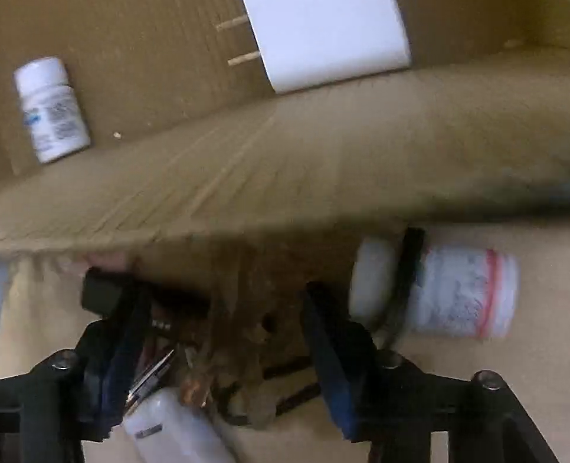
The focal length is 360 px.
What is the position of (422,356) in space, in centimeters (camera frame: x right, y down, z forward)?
(4.6, 4.1, 10.9)

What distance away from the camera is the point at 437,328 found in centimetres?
8.8

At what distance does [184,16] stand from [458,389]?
0.14 m

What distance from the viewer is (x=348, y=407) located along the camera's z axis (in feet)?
0.24

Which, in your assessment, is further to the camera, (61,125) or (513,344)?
(61,125)

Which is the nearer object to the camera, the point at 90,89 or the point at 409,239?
the point at 409,239

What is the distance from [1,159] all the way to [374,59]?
0.22 m

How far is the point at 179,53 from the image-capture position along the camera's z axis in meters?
0.12

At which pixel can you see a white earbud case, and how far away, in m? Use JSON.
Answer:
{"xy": [182, 445], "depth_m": 0.129}

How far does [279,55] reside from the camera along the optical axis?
9.2cm

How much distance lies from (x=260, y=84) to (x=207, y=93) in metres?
0.02

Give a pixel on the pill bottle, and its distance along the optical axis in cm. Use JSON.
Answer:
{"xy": [52, 118], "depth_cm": 13.0}

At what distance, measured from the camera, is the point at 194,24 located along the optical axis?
112mm

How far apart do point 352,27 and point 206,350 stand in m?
0.12

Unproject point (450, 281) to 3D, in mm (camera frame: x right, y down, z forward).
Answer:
(44, 14, 88)

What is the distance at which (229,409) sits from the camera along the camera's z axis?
0.448ft

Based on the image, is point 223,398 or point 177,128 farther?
point 223,398

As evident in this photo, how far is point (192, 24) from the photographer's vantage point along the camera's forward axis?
11.2 centimetres

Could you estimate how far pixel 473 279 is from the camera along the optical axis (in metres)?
0.09

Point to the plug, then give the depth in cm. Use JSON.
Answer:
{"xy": [321, 10], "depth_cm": 8.3}
